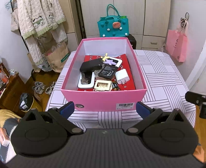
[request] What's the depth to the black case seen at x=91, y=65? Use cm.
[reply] Maybe 37.5 centimeters.
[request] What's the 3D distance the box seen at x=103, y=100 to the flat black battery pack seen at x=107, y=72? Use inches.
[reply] I'd say 5.0 inches.
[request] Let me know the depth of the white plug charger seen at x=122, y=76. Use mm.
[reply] Estimated at 328 millimeters.
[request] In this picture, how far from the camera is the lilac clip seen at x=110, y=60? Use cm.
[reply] Depth: 40.6 centimeters.
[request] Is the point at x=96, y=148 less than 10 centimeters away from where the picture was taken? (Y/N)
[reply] Y
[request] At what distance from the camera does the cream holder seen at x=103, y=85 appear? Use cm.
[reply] Depth: 32.7 centimeters.
